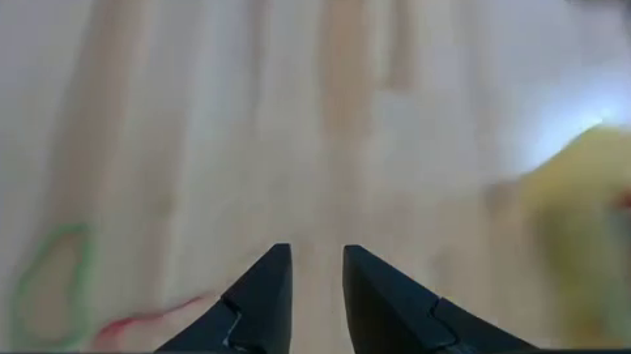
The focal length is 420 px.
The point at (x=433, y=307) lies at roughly 7.4 cm from the camera.
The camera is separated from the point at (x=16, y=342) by 20.3 cm.
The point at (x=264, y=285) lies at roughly 7.8 cm from the camera.
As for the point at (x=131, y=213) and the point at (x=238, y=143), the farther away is the point at (x=238, y=143).
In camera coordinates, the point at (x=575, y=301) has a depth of 29.6 cm.
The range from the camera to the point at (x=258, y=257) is 26.1 cm.
